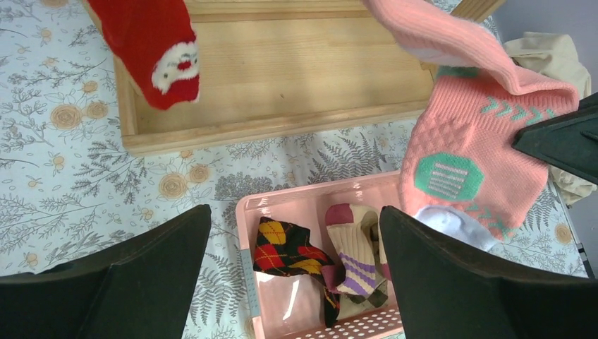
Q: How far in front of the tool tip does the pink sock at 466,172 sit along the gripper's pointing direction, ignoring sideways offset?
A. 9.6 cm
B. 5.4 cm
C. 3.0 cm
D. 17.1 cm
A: B.
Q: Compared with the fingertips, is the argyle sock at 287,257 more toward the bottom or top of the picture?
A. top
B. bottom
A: B.
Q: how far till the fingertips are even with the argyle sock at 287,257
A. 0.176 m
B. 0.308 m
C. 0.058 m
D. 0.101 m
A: D.
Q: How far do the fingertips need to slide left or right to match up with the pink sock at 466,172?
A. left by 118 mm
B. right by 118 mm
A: B.
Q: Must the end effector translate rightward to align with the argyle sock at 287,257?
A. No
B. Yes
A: A.
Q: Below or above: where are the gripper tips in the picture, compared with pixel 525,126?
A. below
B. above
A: A.
